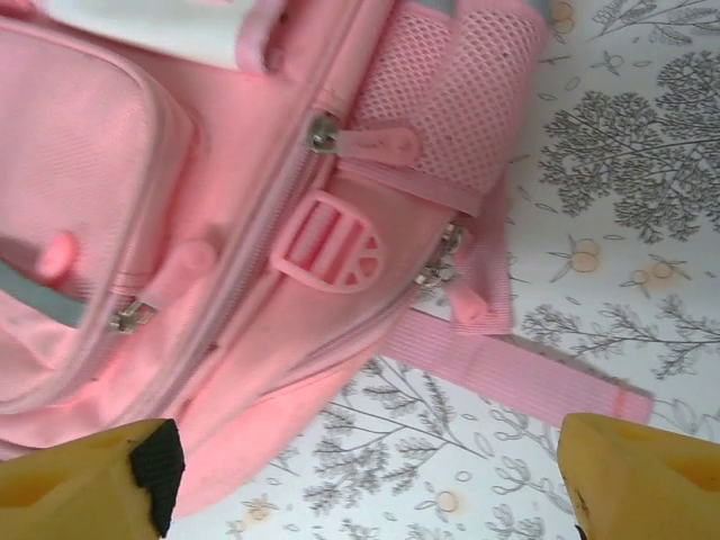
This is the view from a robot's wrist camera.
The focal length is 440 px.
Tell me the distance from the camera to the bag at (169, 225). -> 16.6 cm
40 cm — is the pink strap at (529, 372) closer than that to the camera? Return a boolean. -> true
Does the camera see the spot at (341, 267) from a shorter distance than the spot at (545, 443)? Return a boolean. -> true
